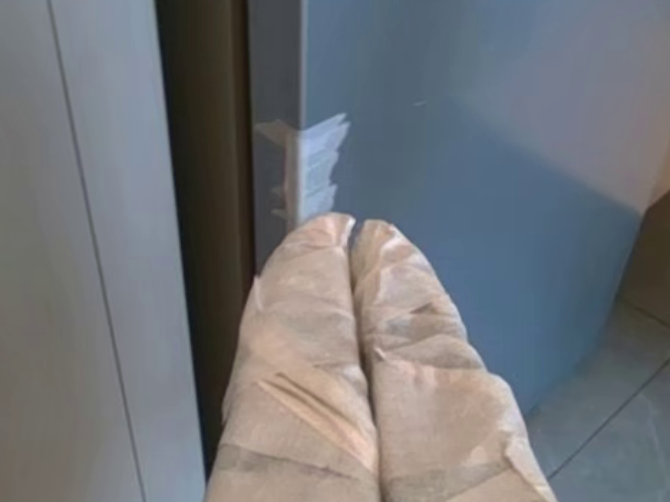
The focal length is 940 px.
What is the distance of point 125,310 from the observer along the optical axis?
25.22 inches

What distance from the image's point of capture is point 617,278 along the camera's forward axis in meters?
1.218

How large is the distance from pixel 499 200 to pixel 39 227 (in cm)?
41.8

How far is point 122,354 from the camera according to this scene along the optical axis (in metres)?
0.662

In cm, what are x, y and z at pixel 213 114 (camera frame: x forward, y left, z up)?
(59.2, 7.8, 8.5)

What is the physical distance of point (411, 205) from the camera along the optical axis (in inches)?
27.54

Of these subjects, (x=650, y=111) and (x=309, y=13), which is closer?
(x=309, y=13)

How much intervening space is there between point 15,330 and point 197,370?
239 millimetres

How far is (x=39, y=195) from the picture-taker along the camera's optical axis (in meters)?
0.528

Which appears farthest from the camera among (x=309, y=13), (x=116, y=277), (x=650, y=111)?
(x=650, y=111)

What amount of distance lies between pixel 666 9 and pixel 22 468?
2.241ft

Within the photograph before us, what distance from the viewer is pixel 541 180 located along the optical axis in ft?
2.823

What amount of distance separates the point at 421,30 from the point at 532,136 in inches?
9.44

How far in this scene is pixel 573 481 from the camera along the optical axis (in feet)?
3.904

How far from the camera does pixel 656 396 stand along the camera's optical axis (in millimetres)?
1299

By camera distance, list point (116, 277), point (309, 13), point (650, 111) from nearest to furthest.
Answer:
point (309, 13), point (116, 277), point (650, 111)

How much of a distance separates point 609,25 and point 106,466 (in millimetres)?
545

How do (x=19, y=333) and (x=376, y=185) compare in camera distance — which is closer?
(x=19, y=333)

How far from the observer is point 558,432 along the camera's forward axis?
1.246 metres

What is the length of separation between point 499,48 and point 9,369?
15.82 inches

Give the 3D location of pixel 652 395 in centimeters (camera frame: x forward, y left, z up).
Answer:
(130.3, -43.0, -19.9)

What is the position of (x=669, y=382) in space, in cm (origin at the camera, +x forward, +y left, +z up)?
(131.7, -45.7, -18.3)
